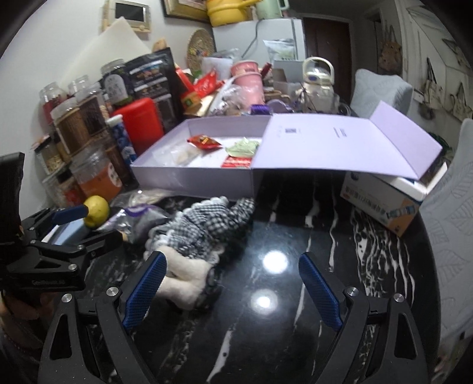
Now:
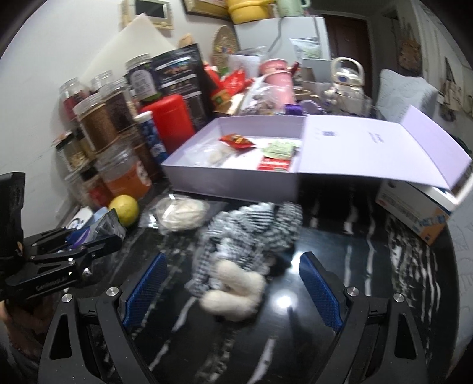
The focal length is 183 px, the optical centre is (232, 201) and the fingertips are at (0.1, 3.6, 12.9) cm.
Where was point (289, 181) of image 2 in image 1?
[247, 177]
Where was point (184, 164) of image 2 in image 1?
[152, 164]
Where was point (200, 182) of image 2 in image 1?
[166, 182]
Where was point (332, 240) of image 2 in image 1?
[292, 234]
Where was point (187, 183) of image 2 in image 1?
[154, 183]
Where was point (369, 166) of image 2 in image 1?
[331, 160]
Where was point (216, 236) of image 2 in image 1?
[162, 229]
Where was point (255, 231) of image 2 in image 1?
[203, 223]
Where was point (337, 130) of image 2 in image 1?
[300, 127]
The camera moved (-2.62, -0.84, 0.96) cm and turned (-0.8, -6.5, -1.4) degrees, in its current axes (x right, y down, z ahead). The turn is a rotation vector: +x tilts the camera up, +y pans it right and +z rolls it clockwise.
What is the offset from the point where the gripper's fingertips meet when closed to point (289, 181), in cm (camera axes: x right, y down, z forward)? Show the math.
Same point in image 1: (247, 177)
Lens distortion: too large to triangulate
Depth: about 21.4 cm
Right of the camera: about 6.9 cm
Down from the camera: about -2.5 cm
From the fingertips = (right, down, depth) - fingertips = (6.9, -2.5, 21.4) - (0.1, 3.6, 12.9) = (6.8, -6.1, 8.5) cm
Would closing now pinch that exact spot? no
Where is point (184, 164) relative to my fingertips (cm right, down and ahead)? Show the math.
Same point in image 1: (152, 164)
Lens distortion: small
Corrected for the turn = (152, 164) rotated by (0.8, 6.5, 1.4) degrees = (176, 161)
Disparity in x = 176 - 184 = -8 px, too small to triangulate
Depth: about 34.1 cm
Right of the camera: about -9.3 cm
Down from the camera: about -7.3 cm
From the fingertips = (right, down, depth) - fingertips = (-9.3, -7.3, 34.1) - (0.1, 3.6, 12.9) = (-9.4, -10.9, 21.2) cm
Would closing now pinch that exact spot? no
